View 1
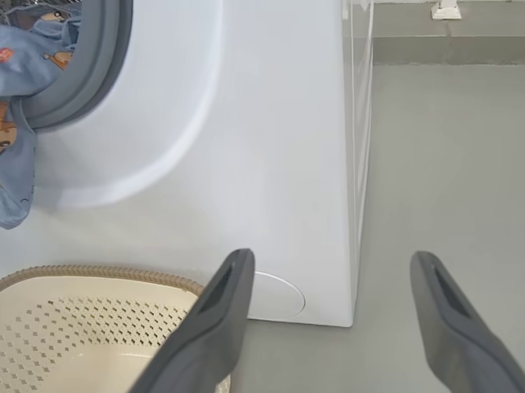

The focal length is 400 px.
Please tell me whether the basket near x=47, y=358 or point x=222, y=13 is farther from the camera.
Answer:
basket near x=47, y=358
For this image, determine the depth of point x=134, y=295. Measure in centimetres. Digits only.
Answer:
44.6
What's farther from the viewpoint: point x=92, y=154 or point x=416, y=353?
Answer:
point x=416, y=353
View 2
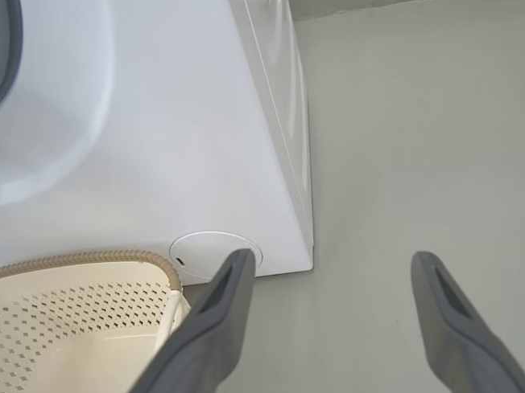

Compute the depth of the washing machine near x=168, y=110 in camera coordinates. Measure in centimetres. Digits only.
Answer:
31.4
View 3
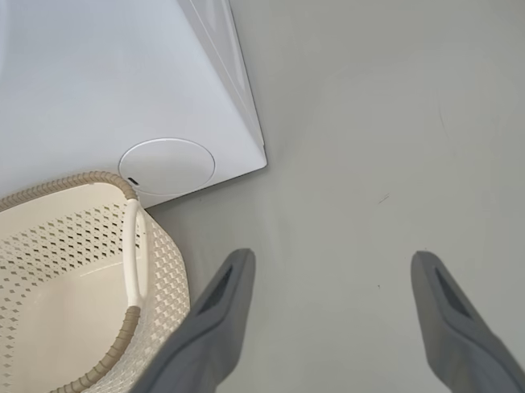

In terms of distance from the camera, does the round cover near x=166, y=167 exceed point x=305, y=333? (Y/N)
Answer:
Y.
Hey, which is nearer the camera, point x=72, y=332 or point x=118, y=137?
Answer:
point x=118, y=137
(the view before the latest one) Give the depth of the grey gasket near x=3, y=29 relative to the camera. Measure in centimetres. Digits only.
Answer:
29.2
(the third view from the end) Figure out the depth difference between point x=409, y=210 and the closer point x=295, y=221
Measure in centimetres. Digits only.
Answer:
23.9
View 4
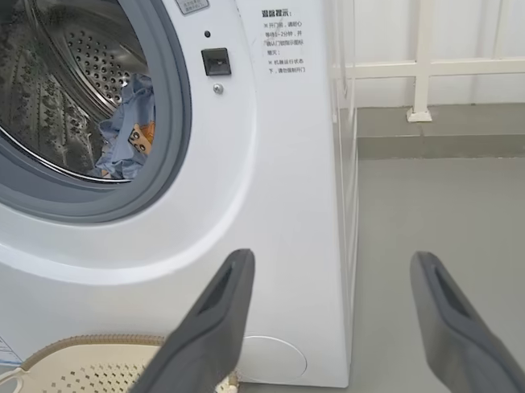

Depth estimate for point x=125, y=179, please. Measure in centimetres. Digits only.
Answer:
52.5
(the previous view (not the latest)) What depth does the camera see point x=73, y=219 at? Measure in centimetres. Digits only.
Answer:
48.0
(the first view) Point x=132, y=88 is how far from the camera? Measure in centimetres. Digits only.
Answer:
30.7
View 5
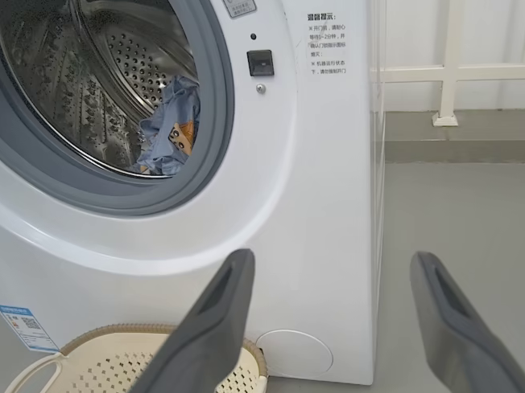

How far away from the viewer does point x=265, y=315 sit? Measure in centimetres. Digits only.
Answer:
48.7
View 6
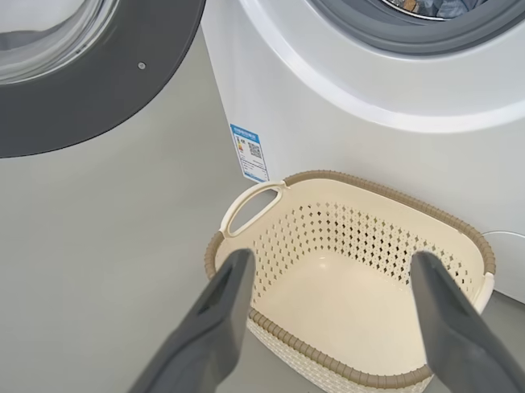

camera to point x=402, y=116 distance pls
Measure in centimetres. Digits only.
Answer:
41.4
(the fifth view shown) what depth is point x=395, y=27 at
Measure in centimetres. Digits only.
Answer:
97.6
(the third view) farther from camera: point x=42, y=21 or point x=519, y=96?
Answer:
point x=519, y=96
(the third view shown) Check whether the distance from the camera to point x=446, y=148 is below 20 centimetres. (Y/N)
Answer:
N.
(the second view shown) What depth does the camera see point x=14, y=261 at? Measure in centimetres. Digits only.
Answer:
48.7
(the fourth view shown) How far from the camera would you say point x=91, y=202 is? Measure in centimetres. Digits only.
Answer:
45.5
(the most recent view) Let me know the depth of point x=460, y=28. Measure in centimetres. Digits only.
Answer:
32.0
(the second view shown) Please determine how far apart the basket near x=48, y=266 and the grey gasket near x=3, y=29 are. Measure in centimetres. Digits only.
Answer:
25.7
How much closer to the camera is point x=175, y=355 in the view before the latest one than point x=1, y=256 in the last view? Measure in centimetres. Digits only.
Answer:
64.7
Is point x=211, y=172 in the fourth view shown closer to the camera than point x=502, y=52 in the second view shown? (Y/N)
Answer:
Y.
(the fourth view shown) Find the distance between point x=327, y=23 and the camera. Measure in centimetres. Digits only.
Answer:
28.5
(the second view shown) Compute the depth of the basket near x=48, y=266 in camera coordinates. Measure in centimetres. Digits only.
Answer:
45.5
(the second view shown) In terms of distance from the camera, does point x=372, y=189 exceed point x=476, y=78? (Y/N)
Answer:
N.
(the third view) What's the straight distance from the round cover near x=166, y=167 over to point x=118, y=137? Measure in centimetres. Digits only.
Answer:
7.0
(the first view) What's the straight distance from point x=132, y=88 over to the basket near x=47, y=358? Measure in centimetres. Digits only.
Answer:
37.6
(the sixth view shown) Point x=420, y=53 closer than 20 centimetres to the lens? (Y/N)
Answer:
N.
